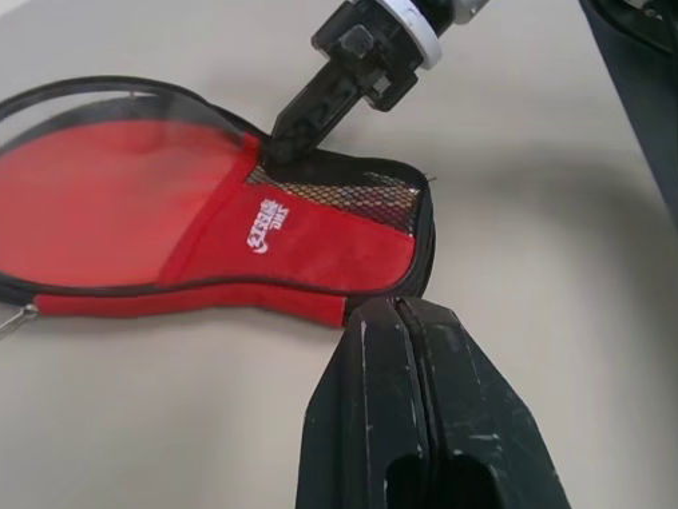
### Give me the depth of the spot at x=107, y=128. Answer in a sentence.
The camera depth at the spot at x=107, y=128 is 338 mm.

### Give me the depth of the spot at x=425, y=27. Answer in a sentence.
The camera depth at the spot at x=425, y=27 is 271 mm.

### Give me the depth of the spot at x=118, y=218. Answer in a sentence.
The camera depth at the spot at x=118, y=218 is 288 mm.

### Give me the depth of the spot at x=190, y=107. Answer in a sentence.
The camera depth at the spot at x=190, y=107 is 347 mm.

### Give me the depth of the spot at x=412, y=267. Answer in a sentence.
The camera depth at the spot at x=412, y=267 is 265 mm.

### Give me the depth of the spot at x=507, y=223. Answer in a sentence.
The camera depth at the spot at x=507, y=223 is 307 mm.

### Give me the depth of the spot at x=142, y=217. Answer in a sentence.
The camera depth at the spot at x=142, y=217 is 290 mm.

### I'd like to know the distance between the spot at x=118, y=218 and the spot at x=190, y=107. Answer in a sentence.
The distance from the spot at x=118, y=218 to the spot at x=190, y=107 is 98 mm.

